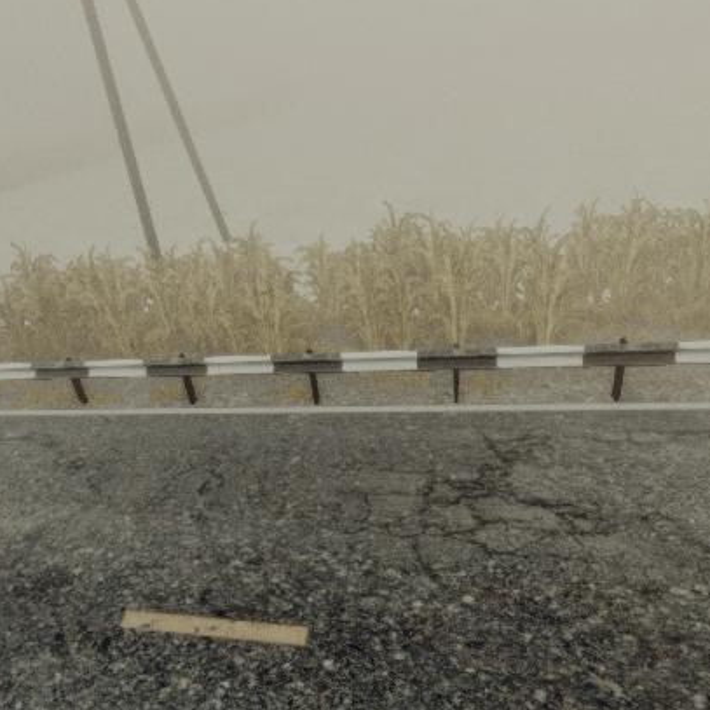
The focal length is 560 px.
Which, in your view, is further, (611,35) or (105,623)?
(611,35)

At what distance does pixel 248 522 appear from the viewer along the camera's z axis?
19.5ft

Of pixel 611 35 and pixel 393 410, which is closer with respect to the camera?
pixel 393 410

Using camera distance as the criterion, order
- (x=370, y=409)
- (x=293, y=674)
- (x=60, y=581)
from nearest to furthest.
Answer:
(x=293, y=674) < (x=60, y=581) < (x=370, y=409)

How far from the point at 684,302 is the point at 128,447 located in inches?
349

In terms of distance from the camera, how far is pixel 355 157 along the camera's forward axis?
29.3 metres

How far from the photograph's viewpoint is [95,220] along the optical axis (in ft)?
81.9

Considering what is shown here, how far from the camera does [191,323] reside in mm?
10417

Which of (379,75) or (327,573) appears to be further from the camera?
(379,75)

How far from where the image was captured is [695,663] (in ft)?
14.3

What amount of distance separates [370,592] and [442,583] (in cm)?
65

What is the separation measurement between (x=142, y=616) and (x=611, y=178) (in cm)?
2008

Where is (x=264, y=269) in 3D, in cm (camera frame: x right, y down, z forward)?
(-196, -177, 1164)

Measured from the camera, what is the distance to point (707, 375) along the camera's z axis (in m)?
8.14

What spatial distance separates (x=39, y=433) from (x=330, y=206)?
15470 mm

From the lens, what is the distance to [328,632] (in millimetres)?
4696

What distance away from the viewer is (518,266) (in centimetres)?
999

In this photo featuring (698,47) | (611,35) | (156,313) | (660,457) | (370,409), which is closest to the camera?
(660,457)

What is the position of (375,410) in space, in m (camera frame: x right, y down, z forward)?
(0.25, 0.79, 7.80)
